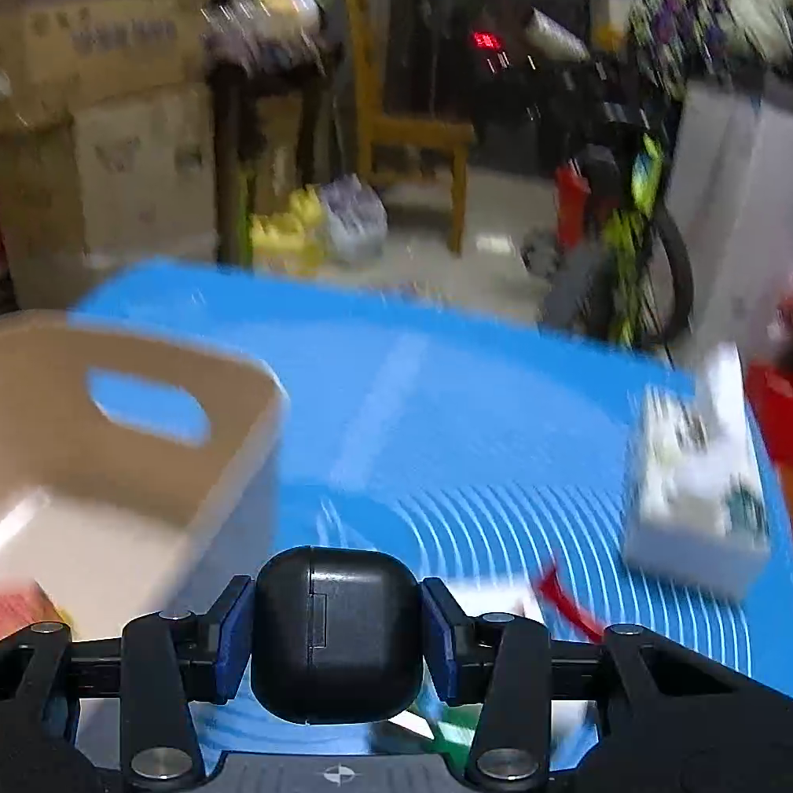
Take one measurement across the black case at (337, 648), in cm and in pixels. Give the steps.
True size ≈ 3.8 cm
Opposite edges: (337, 548), (337, 724)
Size in pixels = 724 − 548 = 176 px
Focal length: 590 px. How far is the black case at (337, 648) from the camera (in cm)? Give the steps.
Distance = focal length × true size / size in pixels = 590 × 3.8 / 176 = 12.7 cm
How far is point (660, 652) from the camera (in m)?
0.080
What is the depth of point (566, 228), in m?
1.934
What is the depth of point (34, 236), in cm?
90.8
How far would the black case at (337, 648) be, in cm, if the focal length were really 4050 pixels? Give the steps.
Distance = focal length × true size / size in pixels = 4050 × 3.8 / 176 = 87.4 cm
